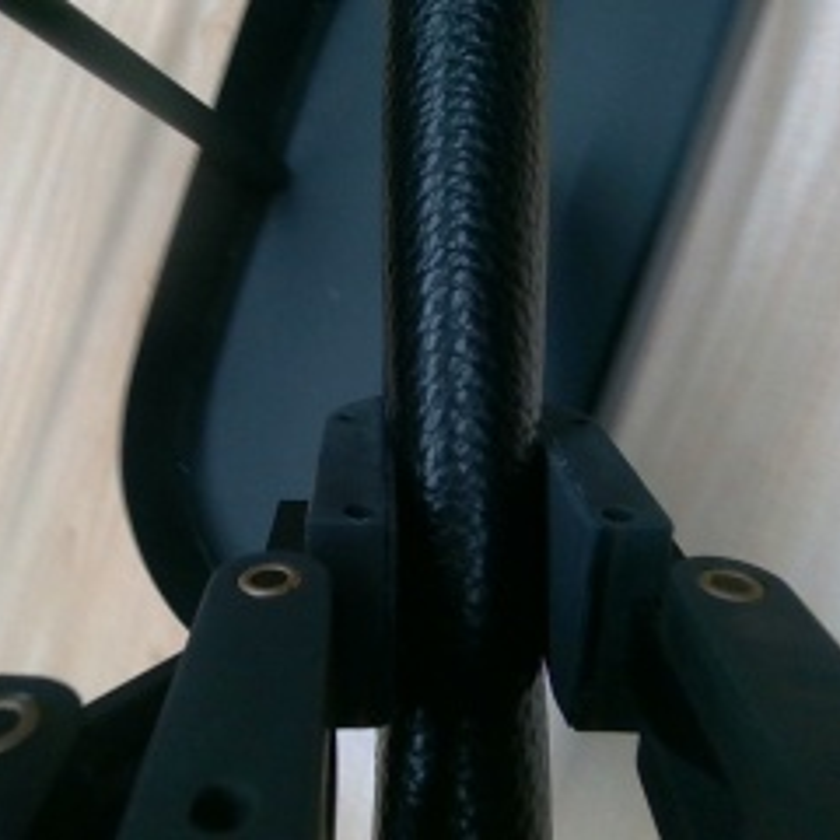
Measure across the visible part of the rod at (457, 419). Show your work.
Real size ≈ 1.9 cm
Endpoints: (386, 419), (537, 419)
Apparent size = 537 - 386 = 151 px
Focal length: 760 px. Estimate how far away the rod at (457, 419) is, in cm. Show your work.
Depth = focal length · real size / apparent size = 760 · 1.9 / 151 = 9.6 cm
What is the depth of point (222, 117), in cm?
24.1
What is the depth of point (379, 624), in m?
0.080
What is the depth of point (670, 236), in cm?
20.6
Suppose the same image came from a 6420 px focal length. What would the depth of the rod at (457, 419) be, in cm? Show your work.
Depth = focal length · real size / apparent size = 6420 · 1.9 / 151 = 80.8 cm
